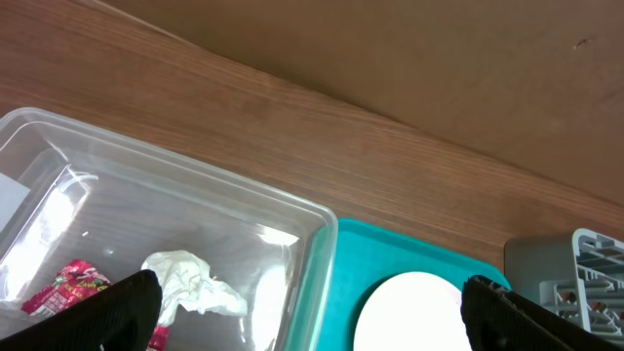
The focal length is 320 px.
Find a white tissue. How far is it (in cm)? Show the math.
Pixel: (191, 291)
Endpoints: (189, 253), (197, 311)
Span in the image = √((197 − 189)² + (311 − 253)²) = 59 px
Physical span ≈ 5.8 cm
Distance = focal length × physical span / span in the image = 320 × 5.8 / 59 = 31.5 cm
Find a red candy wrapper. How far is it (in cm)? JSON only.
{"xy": [81, 282], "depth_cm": 30.4}
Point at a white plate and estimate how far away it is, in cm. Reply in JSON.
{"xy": [410, 316], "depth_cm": 41.0}
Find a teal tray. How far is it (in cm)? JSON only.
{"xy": [377, 253], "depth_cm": 43.0}
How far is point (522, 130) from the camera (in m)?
0.48
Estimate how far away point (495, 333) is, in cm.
8.0
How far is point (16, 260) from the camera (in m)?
0.32
